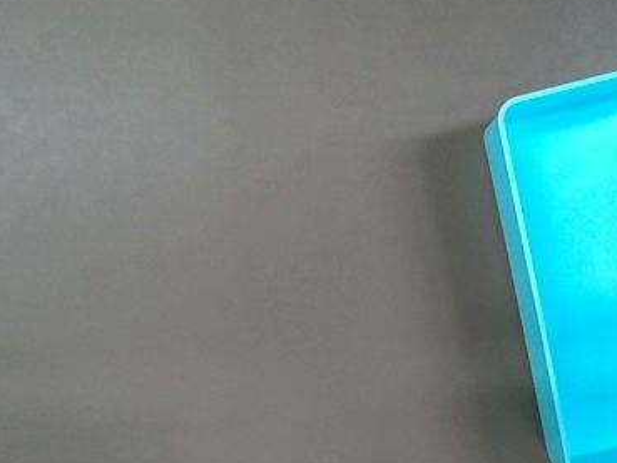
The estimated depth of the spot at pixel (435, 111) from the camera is 53 cm.
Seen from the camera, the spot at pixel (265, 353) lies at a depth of 55 cm.
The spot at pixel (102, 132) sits 55 cm from the camera.
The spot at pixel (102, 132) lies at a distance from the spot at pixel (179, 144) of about 6 cm.
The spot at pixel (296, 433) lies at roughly 56 cm from the camera.
